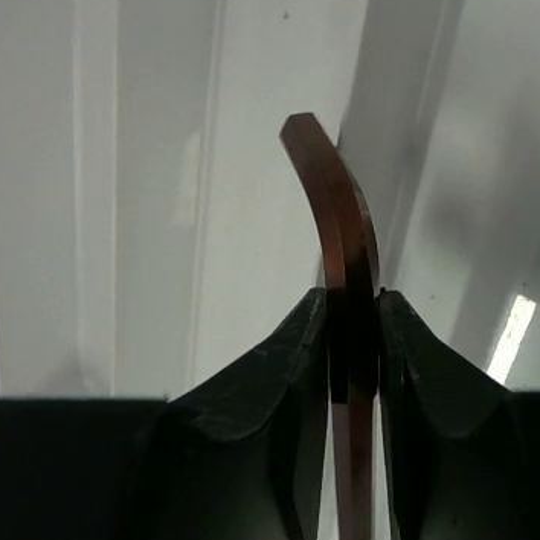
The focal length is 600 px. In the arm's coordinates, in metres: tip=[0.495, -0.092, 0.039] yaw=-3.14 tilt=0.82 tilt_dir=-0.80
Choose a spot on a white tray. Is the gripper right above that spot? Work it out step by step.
White tray: pixel (147, 160)
Going straight down, the gripper lands at: (417, 266)
Gap right in the image ≈ -0.098 m
Gap up in the image ≈ 0.022 m
Image right, in the arm's axes = (cos(yaw), sin(yaw)) = (cos(-3.14), sin(-3.14)) = (-1.000, -0.002)
Image up, in the arm's axes = (-sin(yaw), cos(yaw)) = (0.002, -1.000)
Move = gap right × image right + gap up × image up = -0.098 × (-1.000, -0.002) + 0.022 × (0.002, -1.000) = (0.098, -0.022) m
Goal = tip + move = (0.495, -0.092) + (0.098, -0.022) = (0.593, -0.114) m
Length of the move = √(0.098² + (-0.022)²) = 0.100 m
Lined up (within 0.02 m)? 0.100 ≥ 0.02, so no
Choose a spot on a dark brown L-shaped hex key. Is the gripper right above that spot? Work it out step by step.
Dark brown L-shaped hex key: pixel (330, 199)
Going straight down, the gripper lands at: (417, 266)
Gap right in the image ≈ 0.005 m, after correcting for the viewing angle (in raw pixels, the point is left of the landing spot)
Gap up in the image ≈ 0.030 m
Image right, in the arm's axes = (cos(yaw), sin(yaw)) = (cos(-3.14), sin(-3.14)) = (-1.000, -0.002)
Image up, in the arm's axes = (-sin(yaw), cos(yaw)) = (0.002, -1.000)
Move = gap right × image right + gap up × image up = 0.005 × (-1.000, -0.002) + 0.030 × (0.002, -1.000) = (-0.005, -0.030) m
Goal = tip + move = (0.495, -0.092) + (-0.005, -0.030) = (0.490, -0.122) m
Length of the move = √((-0.005)² + (-0.030)²) = 0.030 m
Lined up (within 0.02 m)? 0.030 ≥ 0.02, so no
